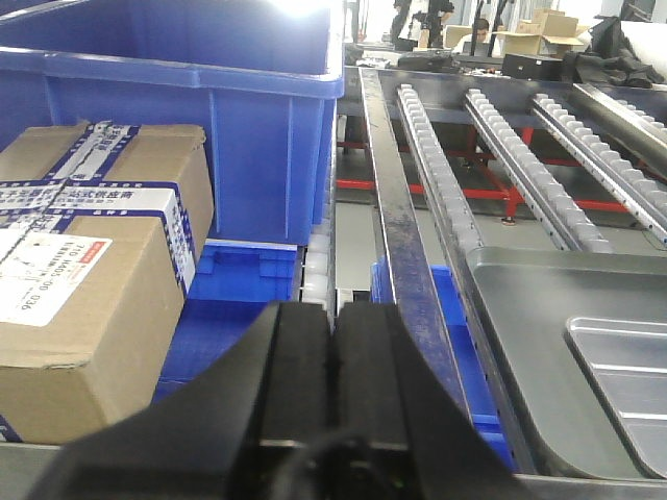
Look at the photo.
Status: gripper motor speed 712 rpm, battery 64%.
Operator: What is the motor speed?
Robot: 712 rpm
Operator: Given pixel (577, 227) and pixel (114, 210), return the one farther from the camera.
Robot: pixel (577, 227)
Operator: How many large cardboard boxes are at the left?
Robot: There is one large cardboard box at the left.
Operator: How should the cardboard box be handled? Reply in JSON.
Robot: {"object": "cardboard box", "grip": "hold firmly by opposite sides", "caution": "avoid crushing it or tearing the label"}
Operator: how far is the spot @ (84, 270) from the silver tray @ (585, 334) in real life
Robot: 37.4 centimetres
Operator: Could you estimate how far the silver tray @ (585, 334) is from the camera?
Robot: 42.0 centimetres
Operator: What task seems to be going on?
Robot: The gripper seems to be handling or sorting packages at a conveyor station.
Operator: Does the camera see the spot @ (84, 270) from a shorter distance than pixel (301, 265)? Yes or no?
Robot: yes
